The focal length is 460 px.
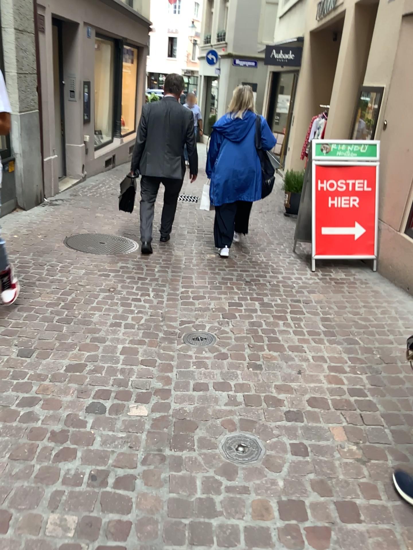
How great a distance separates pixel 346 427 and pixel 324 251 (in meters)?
2.38

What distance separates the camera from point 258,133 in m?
4.32

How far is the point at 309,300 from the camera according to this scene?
11.6 ft

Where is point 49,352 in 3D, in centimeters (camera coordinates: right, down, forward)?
(-87, 47, 255)

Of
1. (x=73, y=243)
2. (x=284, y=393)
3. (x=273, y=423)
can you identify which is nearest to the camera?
(x=273, y=423)

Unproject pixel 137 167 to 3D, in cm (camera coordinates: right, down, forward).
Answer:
(-64, -96, 433)

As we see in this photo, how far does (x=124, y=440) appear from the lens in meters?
1.96

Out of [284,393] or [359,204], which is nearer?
[284,393]

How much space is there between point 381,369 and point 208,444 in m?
1.18

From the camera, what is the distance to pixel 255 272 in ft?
13.5

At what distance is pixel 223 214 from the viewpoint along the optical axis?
465cm

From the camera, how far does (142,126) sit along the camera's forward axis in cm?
420

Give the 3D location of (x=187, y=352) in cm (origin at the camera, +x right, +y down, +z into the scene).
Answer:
(-11, 50, 272)

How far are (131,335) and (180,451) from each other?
1057 millimetres

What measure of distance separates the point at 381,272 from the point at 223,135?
194cm

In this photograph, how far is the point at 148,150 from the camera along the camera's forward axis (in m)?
4.24

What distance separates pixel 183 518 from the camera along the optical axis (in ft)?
5.27

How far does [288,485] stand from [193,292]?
199 cm

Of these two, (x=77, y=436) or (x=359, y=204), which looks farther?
(x=359, y=204)

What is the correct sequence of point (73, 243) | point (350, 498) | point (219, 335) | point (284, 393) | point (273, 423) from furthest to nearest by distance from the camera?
1. point (73, 243)
2. point (219, 335)
3. point (284, 393)
4. point (273, 423)
5. point (350, 498)

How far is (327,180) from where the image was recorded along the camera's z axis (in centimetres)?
421

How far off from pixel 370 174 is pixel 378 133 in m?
0.43

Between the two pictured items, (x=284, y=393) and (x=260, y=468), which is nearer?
(x=260, y=468)
